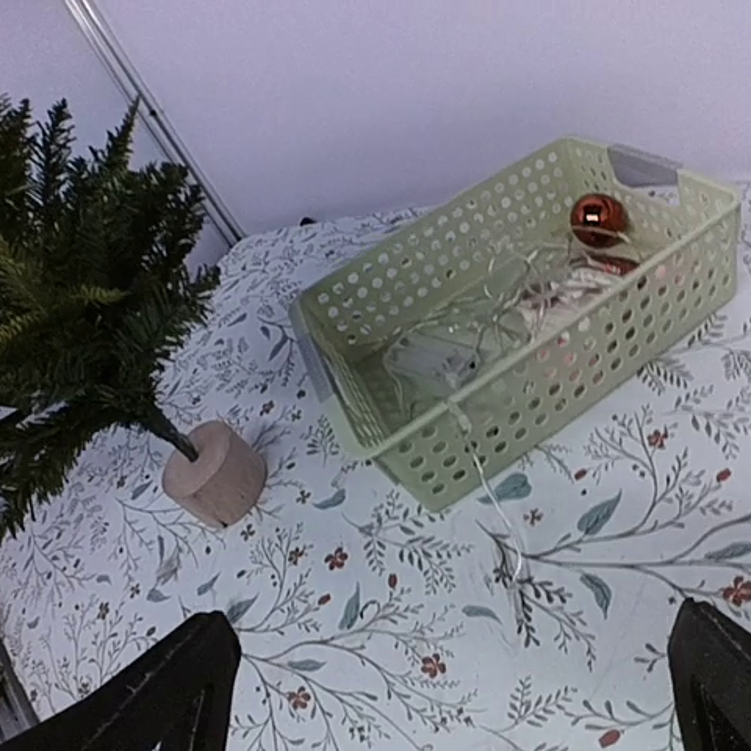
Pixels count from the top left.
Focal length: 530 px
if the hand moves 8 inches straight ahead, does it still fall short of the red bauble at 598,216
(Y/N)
Y.
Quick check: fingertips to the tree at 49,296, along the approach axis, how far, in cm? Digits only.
14.3
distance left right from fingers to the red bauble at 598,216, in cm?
12.9 to the right
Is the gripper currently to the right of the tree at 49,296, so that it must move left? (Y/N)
Y.
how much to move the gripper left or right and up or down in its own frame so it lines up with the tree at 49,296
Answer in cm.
19.2 to the left; 3.2 up
